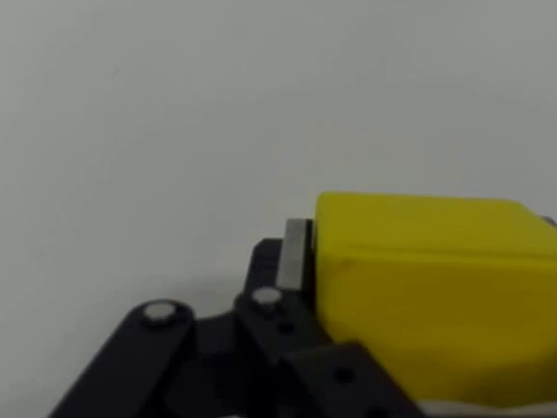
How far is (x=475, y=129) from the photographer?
0.218 metres

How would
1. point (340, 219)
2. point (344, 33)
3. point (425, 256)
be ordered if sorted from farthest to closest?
1. point (344, 33)
2. point (340, 219)
3. point (425, 256)

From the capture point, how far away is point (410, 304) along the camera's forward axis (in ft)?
0.404

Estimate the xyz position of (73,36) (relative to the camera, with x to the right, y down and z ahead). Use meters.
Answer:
(-0.066, -0.056, 0.213)

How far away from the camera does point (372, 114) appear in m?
0.217

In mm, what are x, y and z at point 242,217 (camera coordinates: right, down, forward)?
(-12, 3, 223)

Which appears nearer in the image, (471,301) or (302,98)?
(471,301)

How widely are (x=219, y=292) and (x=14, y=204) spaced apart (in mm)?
75

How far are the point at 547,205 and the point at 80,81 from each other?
0.161 m

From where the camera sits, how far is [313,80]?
21.5cm

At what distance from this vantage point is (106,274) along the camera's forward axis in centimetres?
22.7

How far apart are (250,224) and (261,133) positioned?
31 millimetres

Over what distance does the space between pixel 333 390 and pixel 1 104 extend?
0.557 feet

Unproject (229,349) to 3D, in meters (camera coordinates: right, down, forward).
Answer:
(-0.009, 0.026, 0.123)

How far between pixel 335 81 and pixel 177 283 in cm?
8.6

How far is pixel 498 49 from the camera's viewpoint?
8.42 inches

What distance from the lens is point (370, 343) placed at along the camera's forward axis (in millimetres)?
126

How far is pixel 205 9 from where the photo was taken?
0.212 m

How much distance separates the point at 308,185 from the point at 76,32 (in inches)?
3.56

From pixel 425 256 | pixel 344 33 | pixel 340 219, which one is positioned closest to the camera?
pixel 425 256

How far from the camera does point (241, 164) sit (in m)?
0.220

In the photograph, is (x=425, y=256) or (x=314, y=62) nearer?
(x=425, y=256)

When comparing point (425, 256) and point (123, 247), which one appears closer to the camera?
point (425, 256)
